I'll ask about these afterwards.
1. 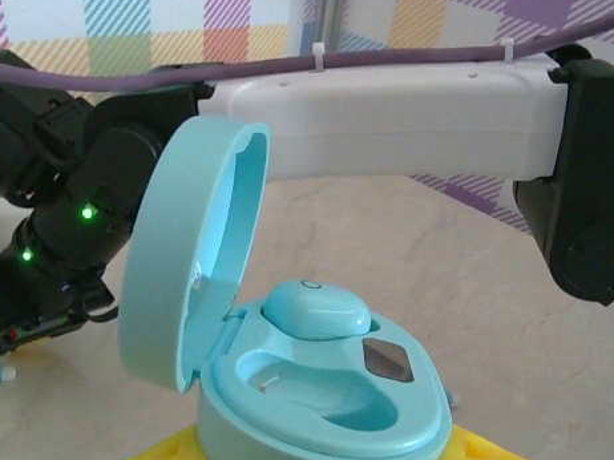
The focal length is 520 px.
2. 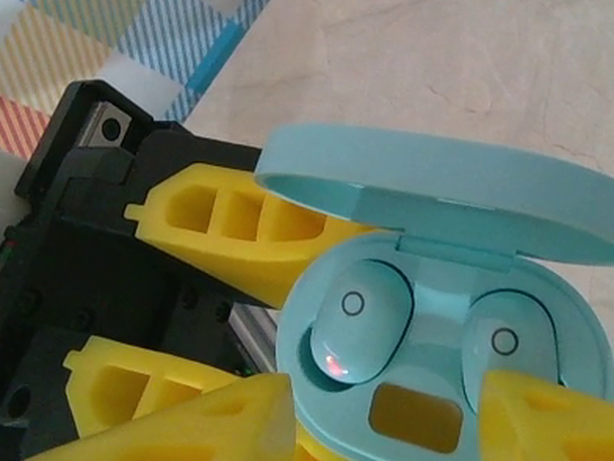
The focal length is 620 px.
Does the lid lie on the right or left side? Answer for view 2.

right

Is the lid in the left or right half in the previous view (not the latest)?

left

